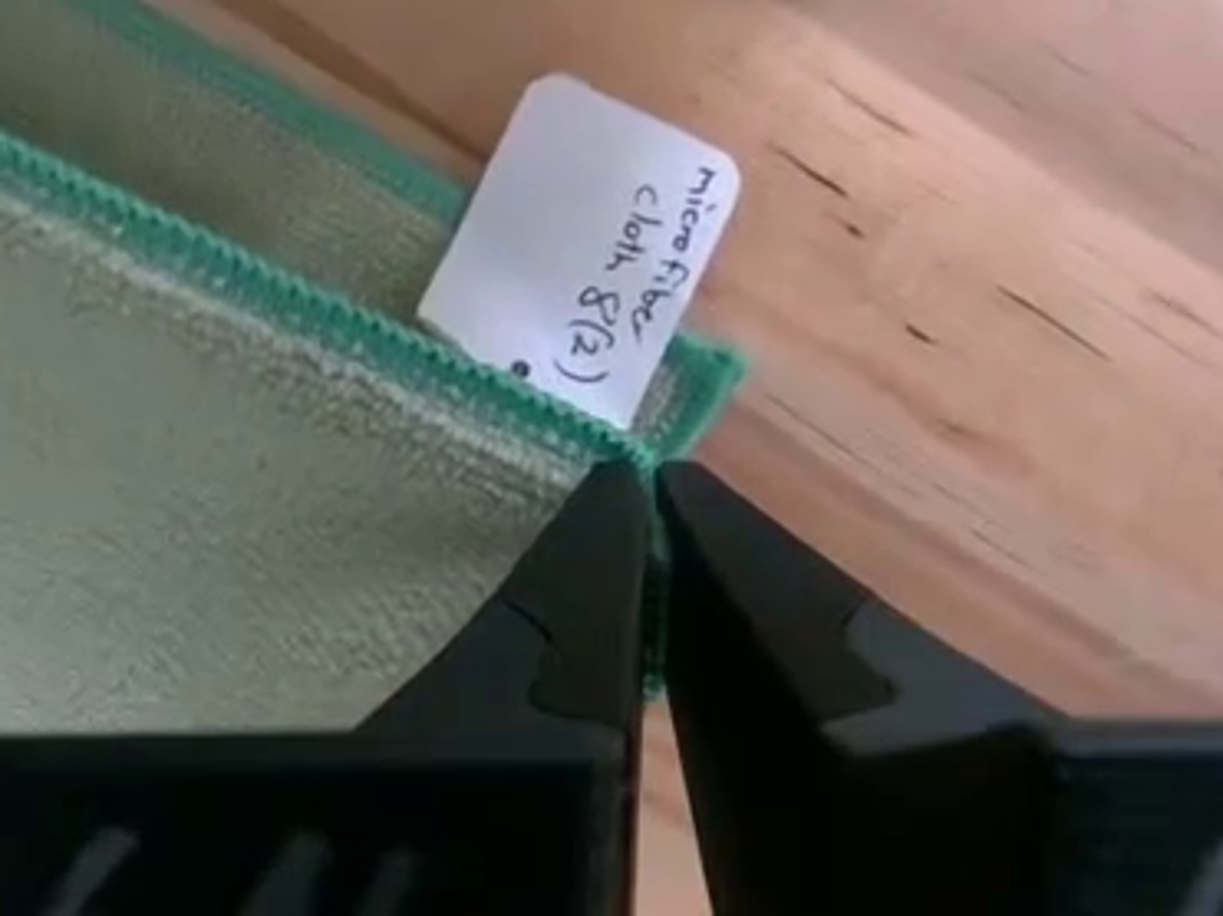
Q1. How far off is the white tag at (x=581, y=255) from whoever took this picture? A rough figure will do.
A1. roughly 0.17 m

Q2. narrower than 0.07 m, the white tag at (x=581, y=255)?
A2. yes

